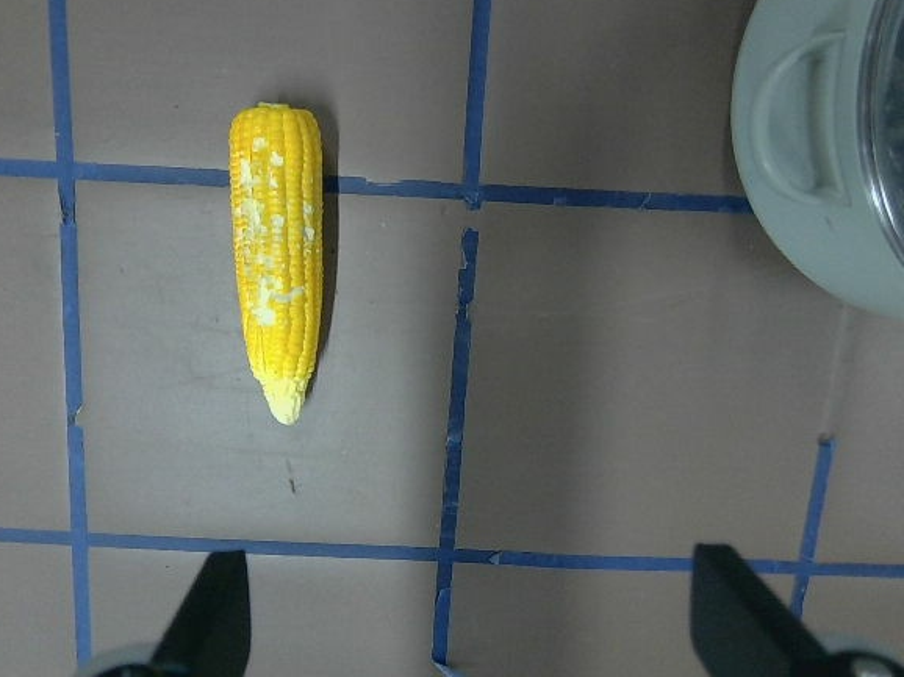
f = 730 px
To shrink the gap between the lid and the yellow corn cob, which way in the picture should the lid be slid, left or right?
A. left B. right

A. left

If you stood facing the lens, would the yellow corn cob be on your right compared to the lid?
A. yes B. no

A. yes

